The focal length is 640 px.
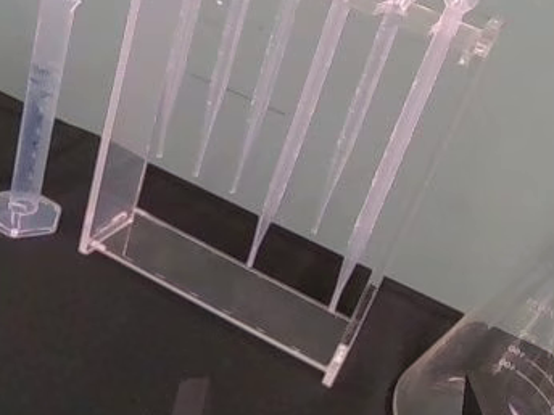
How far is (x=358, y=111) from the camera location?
0.298 metres

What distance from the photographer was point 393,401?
317 mm

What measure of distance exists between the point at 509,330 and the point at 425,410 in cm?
6.0

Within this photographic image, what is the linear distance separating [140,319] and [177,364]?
0.033 meters

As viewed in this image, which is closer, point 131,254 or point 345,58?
point 131,254

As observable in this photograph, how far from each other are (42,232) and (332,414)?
18.3 centimetres

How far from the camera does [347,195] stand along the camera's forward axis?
0.649 m

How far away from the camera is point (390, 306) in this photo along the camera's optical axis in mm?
393

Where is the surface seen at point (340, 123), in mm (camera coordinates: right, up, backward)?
(62, 83, -615)

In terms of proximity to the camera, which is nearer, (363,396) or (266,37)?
(363,396)

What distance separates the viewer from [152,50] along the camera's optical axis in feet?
1.016

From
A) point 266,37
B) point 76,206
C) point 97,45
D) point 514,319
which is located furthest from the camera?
point 97,45

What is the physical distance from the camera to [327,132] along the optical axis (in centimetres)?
62.3

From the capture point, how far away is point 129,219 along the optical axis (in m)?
0.377

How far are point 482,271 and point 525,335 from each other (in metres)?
0.418

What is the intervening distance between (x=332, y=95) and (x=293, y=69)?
0.223 feet

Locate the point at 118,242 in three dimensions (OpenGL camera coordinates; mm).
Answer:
(-88, -19, -360)

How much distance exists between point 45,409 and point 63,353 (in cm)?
3.2

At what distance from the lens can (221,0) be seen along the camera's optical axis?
2.181 ft

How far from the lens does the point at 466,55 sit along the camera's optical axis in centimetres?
25.2

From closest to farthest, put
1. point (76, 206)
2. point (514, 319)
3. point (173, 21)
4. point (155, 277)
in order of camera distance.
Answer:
point (514, 319) → point (173, 21) → point (155, 277) → point (76, 206)

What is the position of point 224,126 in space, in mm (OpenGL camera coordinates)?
(-54, 85, -663)

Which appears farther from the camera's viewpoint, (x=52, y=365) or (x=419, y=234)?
(x=419, y=234)
